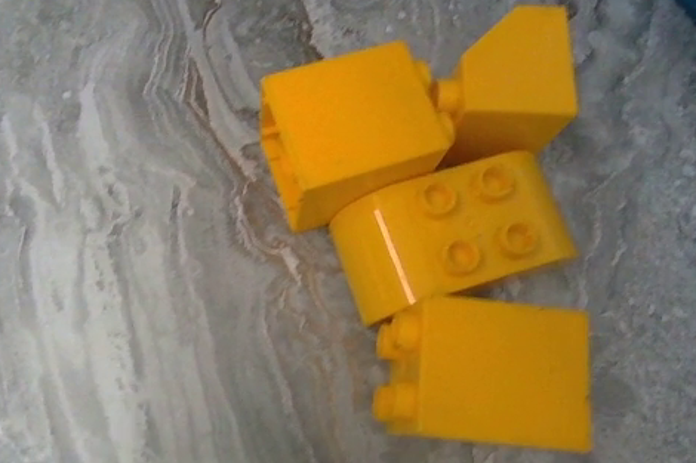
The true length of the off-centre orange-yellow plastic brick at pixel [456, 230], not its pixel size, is 0.060 m.
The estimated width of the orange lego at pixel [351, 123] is 0.044 m.
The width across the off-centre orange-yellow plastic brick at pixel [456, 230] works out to 0.030 m.
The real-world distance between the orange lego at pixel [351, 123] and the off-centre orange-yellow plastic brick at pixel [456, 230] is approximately 0.038 m.
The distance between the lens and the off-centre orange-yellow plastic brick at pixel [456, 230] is 0.147 m.
